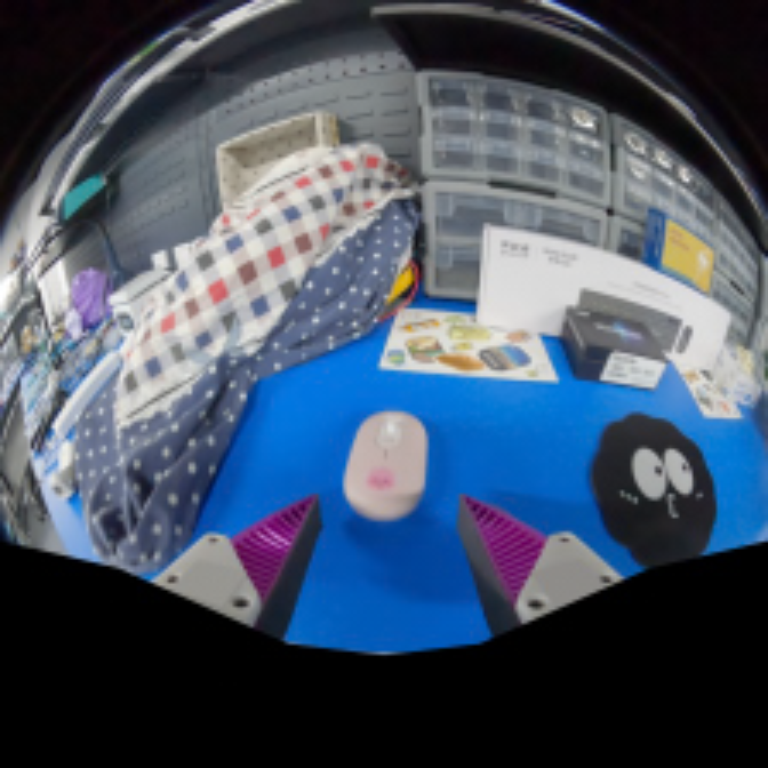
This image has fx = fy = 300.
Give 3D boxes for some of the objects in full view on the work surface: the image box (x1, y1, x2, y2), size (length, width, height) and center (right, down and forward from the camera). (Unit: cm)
1. pink computer mouse: [343, 411, 429, 521], [9.5, 5.7, 3.0], [0.4, 6.3, 22.8] cm

